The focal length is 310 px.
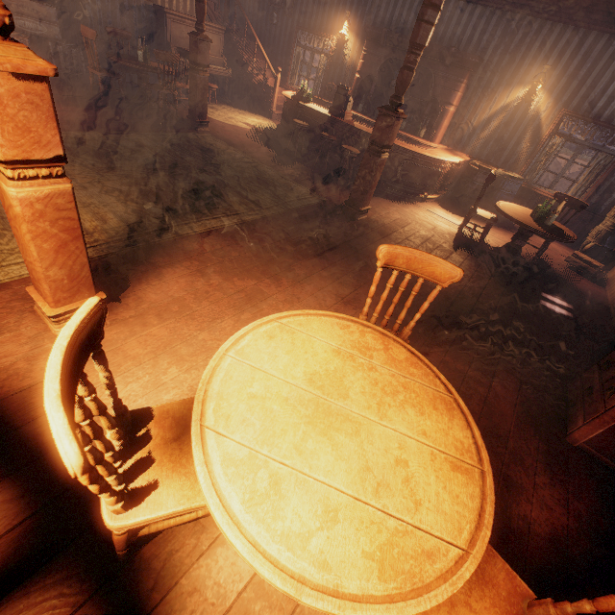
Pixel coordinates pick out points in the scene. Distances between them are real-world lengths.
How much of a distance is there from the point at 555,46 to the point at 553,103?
1.07 m

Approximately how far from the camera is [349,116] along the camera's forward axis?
7402mm

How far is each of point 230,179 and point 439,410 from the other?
494 cm

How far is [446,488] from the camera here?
1.29 meters

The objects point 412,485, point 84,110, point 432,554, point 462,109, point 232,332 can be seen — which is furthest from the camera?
point 462,109

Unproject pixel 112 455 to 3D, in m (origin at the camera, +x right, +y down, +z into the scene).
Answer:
(-0.78, 0.59, 1.23)

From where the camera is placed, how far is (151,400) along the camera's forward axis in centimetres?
208

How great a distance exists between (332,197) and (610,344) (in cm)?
493

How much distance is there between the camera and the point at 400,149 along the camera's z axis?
21.9 feet

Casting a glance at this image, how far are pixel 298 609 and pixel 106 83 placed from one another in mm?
11151

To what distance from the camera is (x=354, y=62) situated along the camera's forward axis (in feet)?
29.9

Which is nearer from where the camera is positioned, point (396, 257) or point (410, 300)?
point (396, 257)

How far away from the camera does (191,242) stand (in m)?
3.59

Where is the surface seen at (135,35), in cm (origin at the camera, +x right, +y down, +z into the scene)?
(-461, -728, 822)

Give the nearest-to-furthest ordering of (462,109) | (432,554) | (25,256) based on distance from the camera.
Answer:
(432,554)
(25,256)
(462,109)

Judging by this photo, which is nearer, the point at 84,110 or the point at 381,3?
the point at 84,110

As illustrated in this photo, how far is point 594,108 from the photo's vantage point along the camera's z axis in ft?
21.7

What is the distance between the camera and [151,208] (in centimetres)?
384

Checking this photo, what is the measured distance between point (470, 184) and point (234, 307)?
6.93 metres

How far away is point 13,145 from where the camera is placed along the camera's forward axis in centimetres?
154

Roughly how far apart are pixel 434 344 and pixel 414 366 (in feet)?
5.58

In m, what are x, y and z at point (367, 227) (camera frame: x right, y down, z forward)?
(1.04, -1.38, 5.30)

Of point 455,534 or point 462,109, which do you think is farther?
point 462,109
